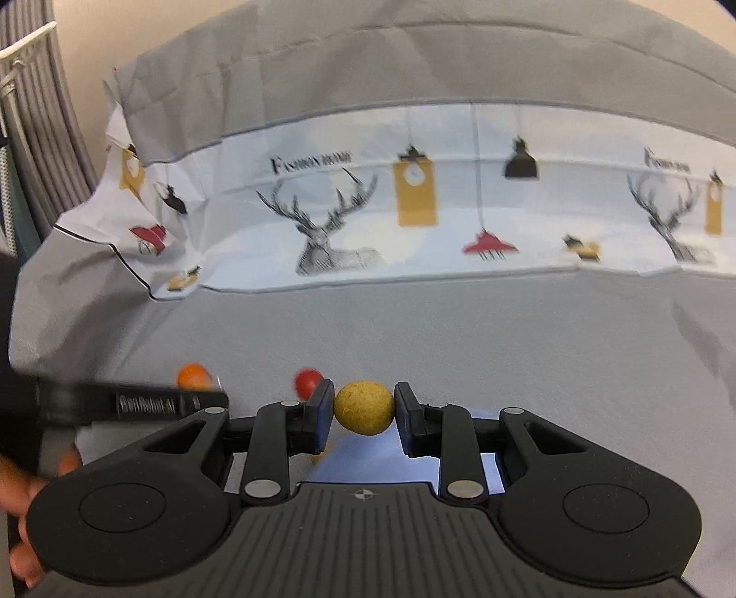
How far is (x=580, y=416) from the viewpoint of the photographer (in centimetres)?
26.5

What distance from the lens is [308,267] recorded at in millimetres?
498

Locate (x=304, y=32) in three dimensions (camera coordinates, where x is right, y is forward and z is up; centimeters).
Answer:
(-9.0, 39.8, 42.2)

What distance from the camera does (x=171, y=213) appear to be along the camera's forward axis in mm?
516

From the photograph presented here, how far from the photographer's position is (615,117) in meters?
0.380

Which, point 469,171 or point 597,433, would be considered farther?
point 469,171

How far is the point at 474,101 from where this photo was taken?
0.428 metres

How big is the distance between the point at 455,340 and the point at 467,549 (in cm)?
33.0

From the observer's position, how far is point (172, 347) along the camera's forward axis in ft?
1.325

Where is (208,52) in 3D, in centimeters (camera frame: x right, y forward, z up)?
(-26.4, 42.2, 43.4)

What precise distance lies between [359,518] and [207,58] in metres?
0.651

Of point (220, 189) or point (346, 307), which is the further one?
point (220, 189)

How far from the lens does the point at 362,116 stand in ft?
1.519

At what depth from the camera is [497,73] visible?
0.396 meters

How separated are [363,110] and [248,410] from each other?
43.7cm

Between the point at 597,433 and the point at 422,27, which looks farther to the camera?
the point at 422,27

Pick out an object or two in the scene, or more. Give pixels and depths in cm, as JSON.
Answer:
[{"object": "yellow-brown round fruit", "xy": [364, 407], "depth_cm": 13.3}, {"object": "blue bowl", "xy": [382, 456], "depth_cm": 26.8}]

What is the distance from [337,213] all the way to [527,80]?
0.377 m
